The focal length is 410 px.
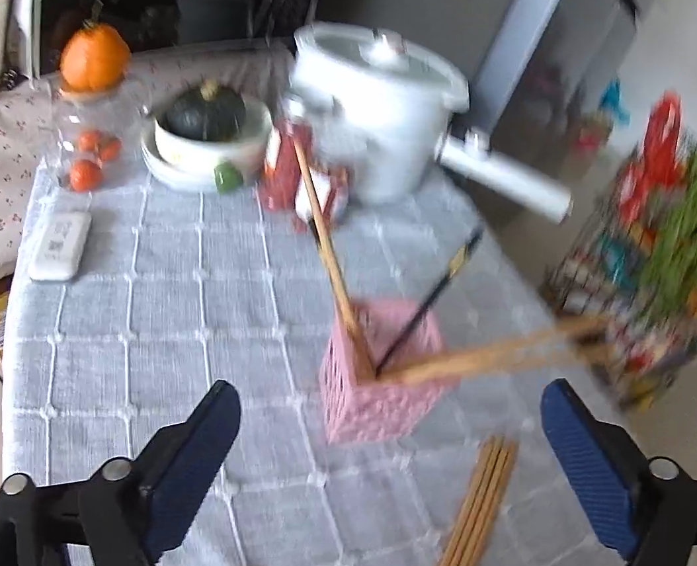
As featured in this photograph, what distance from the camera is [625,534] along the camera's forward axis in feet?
0.182

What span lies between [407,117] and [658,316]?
43.0 centimetres

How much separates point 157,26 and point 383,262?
44.8cm

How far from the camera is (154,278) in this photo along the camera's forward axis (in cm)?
37.0

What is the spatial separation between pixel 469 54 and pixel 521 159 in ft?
1.134

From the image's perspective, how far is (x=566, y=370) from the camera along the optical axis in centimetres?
42.4

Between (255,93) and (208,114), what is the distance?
29.6 centimetres

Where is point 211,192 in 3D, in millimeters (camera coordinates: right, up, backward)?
(-165, 106, -459)

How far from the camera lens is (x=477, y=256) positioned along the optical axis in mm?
524

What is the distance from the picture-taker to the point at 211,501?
0.827 ft

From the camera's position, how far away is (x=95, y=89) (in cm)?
34.0

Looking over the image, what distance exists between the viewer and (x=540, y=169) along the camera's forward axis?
1069mm

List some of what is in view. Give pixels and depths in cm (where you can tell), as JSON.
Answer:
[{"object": "white remote", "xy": [61, 245], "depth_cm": 33.6}, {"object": "white pot", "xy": [381, 116], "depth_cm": 43.0}, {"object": "grey checked tablecloth", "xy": [163, 348], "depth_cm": 32.5}, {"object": "dark squash", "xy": [209, 136], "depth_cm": 42.9}, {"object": "wooden chopstick", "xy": [328, 248]}, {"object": "pink basket", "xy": [387, 381], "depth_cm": 25.1}]

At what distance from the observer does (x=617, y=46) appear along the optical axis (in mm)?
835

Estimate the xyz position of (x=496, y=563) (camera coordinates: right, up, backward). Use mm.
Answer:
(112, -228, -255)

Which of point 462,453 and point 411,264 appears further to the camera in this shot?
point 411,264

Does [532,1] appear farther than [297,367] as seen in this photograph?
Yes

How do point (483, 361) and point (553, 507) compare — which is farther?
point (553, 507)
